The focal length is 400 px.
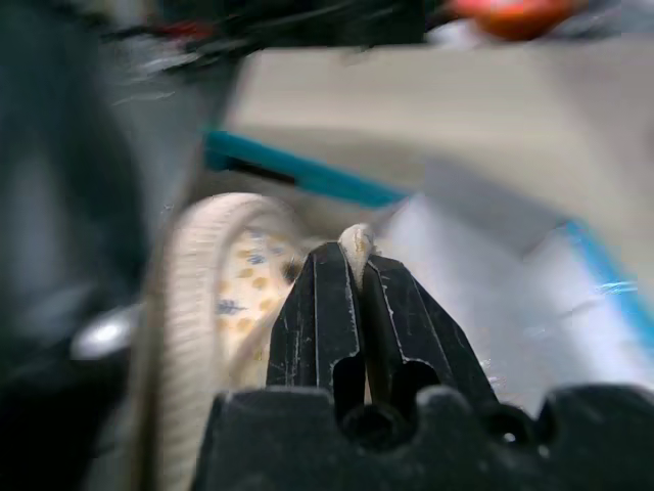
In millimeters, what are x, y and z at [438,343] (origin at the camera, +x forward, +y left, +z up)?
(65, -19, -16)

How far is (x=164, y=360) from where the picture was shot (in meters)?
0.12

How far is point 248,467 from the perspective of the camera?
4.5cm

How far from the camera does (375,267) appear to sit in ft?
0.27

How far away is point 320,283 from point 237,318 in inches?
2.25

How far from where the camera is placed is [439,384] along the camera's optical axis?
61 millimetres

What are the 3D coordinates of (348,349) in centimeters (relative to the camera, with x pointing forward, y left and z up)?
(6.1, -0.4, -1.6)

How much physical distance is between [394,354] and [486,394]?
0.052 ft

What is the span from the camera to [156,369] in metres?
0.12

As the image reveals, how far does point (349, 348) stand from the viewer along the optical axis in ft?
0.20

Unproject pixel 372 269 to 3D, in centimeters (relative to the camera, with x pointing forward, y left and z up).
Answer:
(8.1, -1.0, -0.5)

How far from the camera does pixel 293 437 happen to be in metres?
0.05

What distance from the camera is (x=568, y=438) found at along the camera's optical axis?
51 millimetres

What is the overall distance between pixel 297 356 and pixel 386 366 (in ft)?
0.05

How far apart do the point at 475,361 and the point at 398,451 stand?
2.2cm

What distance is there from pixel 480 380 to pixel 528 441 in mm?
11

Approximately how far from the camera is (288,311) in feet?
0.23
